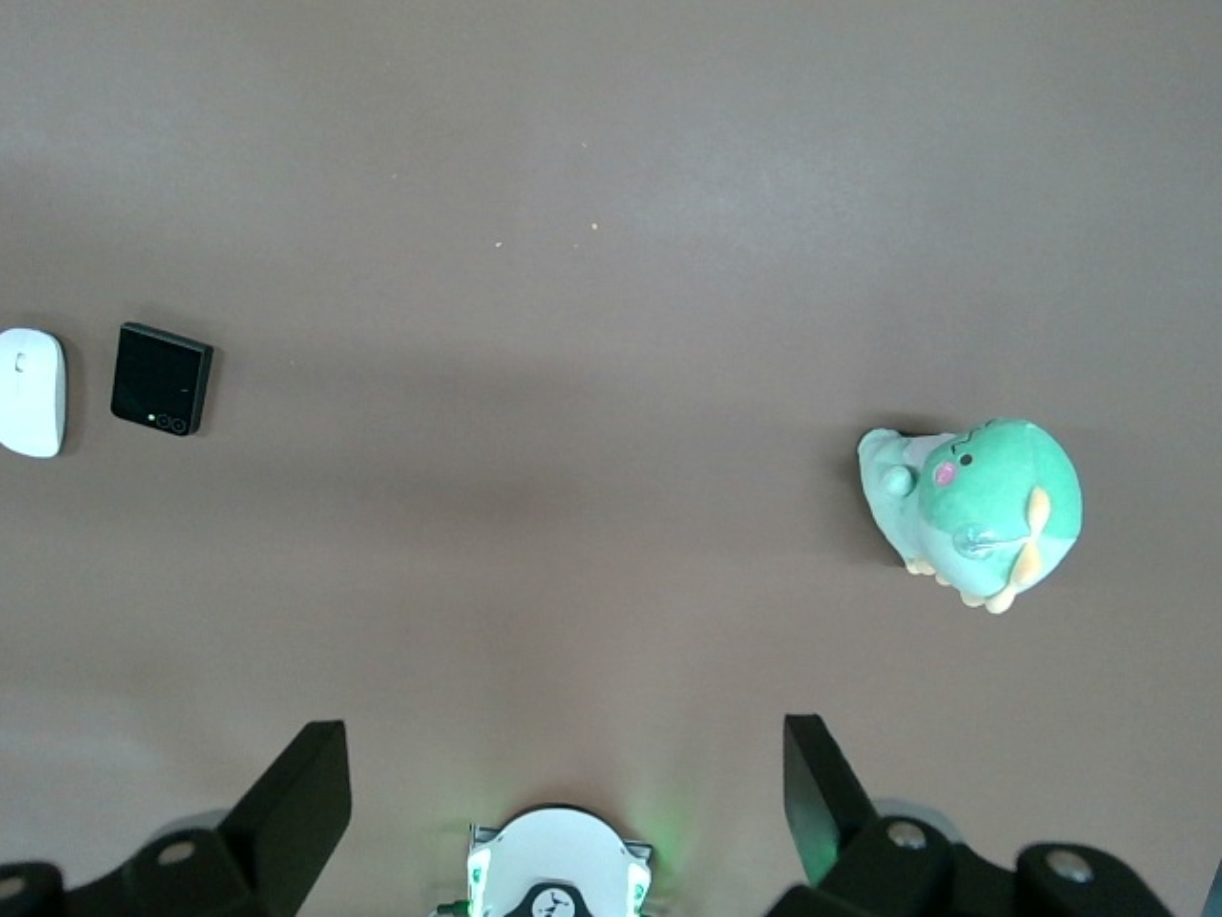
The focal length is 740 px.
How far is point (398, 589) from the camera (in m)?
0.689
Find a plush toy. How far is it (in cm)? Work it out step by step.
Position in the image: (978, 507)
Edge pixels: (966, 433), (981, 604)
Size in the image = √((981 − 966)² + (604 − 433)²) = 172 px
Real size ≈ 12.0 cm
Depth = focal length × real size / size in the image = 740 × 12.0 / 172 = 51.6 cm
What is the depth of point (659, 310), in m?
0.620
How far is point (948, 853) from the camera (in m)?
0.100
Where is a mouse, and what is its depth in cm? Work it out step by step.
Position in the image: (31, 354)
Edge pixels: (33, 329), (33, 455)
Size in the image = 455 − 329 = 126 px
Real size ≈ 11.2 cm
Depth = focal length × real size / size in the image = 740 × 11.2 / 126 = 65.8 cm
